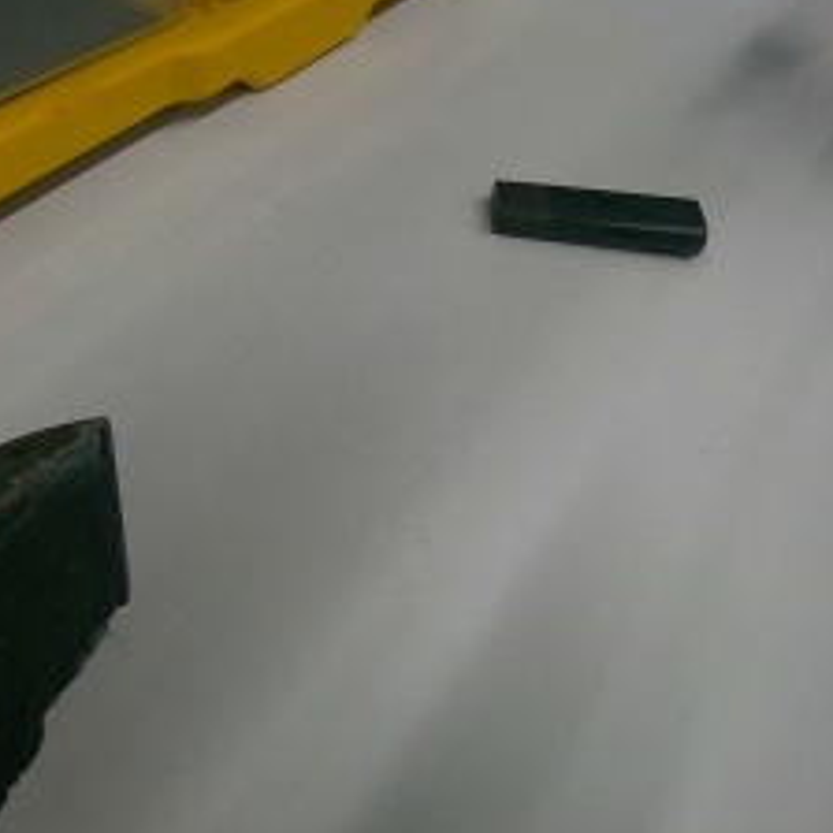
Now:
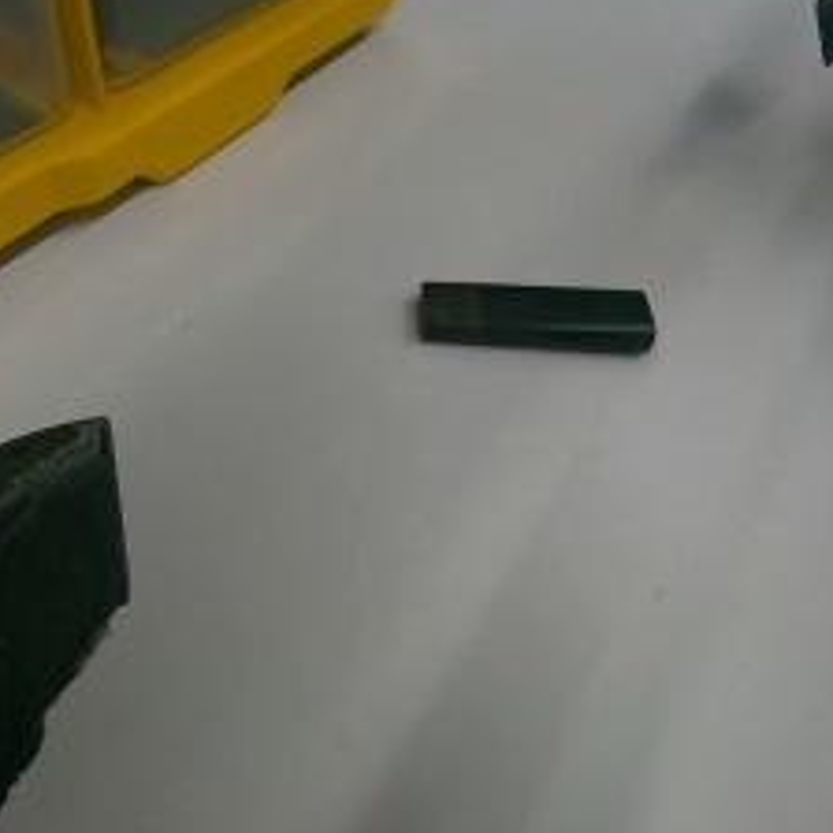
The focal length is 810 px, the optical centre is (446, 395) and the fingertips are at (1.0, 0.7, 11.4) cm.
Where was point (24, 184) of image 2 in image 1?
[149, 70]
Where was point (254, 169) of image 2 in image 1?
[341, 83]
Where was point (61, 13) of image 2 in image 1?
out of view
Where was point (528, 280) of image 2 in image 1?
[592, 184]
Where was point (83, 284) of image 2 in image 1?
[191, 170]
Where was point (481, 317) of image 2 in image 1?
[548, 214]
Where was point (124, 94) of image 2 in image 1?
[233, 3]
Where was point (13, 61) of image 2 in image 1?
out of view
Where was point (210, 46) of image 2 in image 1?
out of view
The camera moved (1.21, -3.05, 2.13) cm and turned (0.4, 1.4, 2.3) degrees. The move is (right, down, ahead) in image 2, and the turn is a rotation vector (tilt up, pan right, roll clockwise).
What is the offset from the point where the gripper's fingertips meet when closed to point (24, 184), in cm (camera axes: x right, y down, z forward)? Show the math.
Match in image 1: (149, 70)
Lens distortion: small
Corrected for the turn = (149, 70) rotated by (-0.4, -1.4, -2.3) degrees = (114, 86)
Shift in y = 86 − 184 = -98 px
Pixels from centre = 86 − 395 = -309 px
Depth = (focal length × move down − pixels from centre × move ahead) / shift = (810 × (-3.05) − (-309) × 2.13) / (-98) = (-2470.5 − (-658.17)) / (-98) = -1812.33 / (-98) = 18.5 cm
Right of the camera = (x − centre x) × depth / focal length = (24 − 446) × 18.5 / 810 = -9.6 cm
Down from the camera = (y − centre y) × depth / focal length = (184 − 395) × 18.5 / 810 = -4.8 cm
From the fingertips = (right, down, depth) − fingertips = (-9.6, -4.8, 18.5) − (1.0, 0.7, 11.4) = (-10.6, -5.5, 7.1) cm
Between the fingers? no
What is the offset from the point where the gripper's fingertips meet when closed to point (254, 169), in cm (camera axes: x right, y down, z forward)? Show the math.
Match in image 1: (341, 83)
Lens distortion: small
Corrected for the turn = (341, 83) rotated by (-0.4, -1.4, -2.3) degrees = (309, 93)
Shift in y = 93 − 169 = -76 px
Pixels from centre = 93 − 395 = -302 px
Depth = (focal length × move down − pixels from centre × move ahead) / shift = (810 × (-3.05) − (-302) × 2.13) / (-76) = (-2470.5 − (-643.26)) / (-76) = -1827.24 / (-76) = 24.0 cm
Right of the camera = (x − centre x) × depth / focal length = (254 − 446) × 24.0 / 810 = -5.7 cm
Down from the camera = (y − centre y) × depth / focal length = (169 − 395) × 24.0 / 810 = -6.7 cm
From the fingertips = (right, down, depth) − fingertips = (-5.7, -6.7, 24.0) − (1.0, 0.7, 11.4) = (-6.7, -7.4, 12.6) cm
Between the fingers? no
